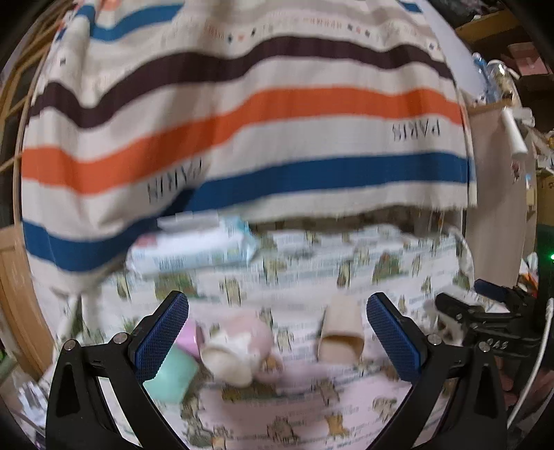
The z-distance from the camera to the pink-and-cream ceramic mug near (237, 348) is 237mm.
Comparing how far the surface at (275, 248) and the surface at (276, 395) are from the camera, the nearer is the surface at (276, 395).
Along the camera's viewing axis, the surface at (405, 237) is 428mm out.
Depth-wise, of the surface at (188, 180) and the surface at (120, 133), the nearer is the surface at (120, 133).
